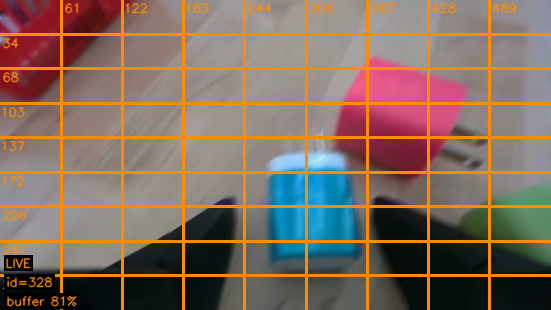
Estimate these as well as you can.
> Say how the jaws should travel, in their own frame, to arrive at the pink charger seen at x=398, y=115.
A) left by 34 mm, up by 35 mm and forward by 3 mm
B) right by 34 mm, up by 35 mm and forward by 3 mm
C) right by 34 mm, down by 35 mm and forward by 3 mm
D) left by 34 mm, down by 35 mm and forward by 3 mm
B
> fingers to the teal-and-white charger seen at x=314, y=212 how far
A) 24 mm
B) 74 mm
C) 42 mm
A
